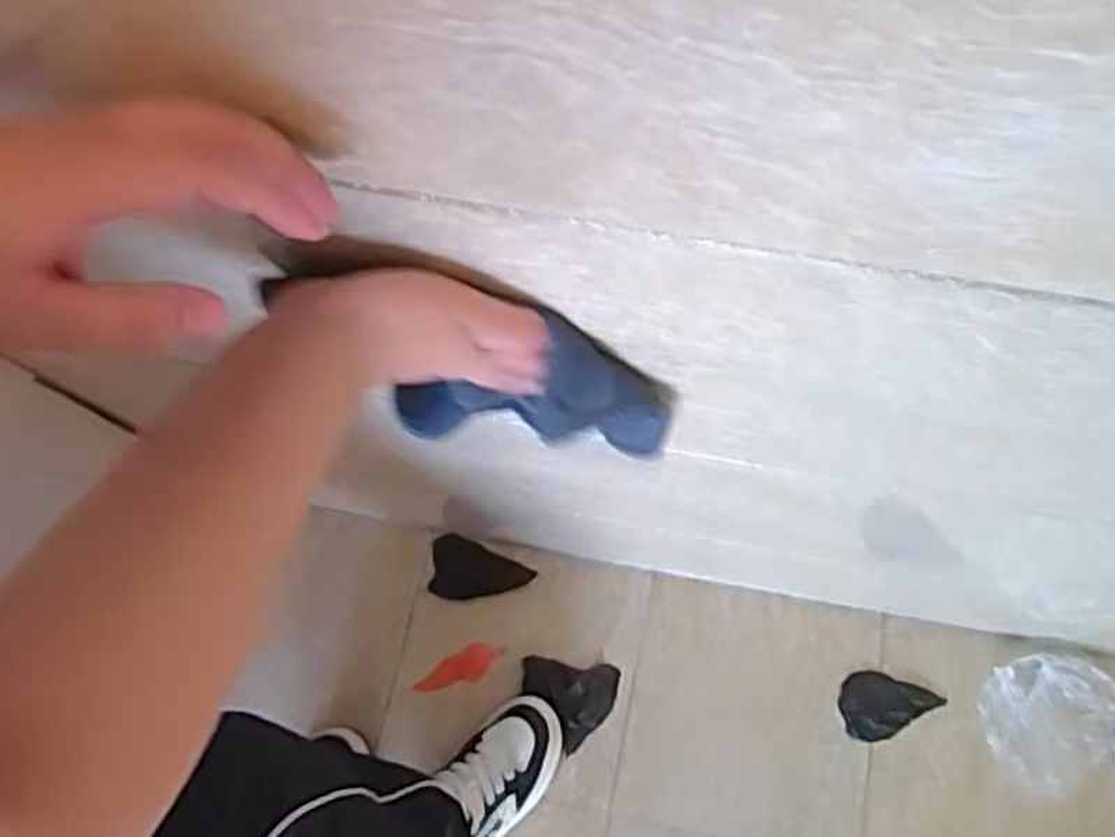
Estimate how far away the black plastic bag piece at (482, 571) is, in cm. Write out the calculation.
Edges: (431, 543), (528, 584)
True span ≈ 13.5 cm
Span in the image = √((528 − 431)² + (584 − 543)²) = 105 px
Focal length ≈ 920 px
Distance from the camera = focal length × true span ÷ span in the image = 920 × 13.5 ÷ 105 = 118.3 cm
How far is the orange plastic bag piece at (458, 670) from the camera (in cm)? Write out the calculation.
Edges: (419, 692), (500, 647)
True span ≈ 11.5 cm
Span in the image = √((500 − 419)² + (692 − 647)²) = 93 px
Distance from the camera = focal length × true span ÷ span in the image = 920 × 11.5 ÷ 93 = 113.8 cm
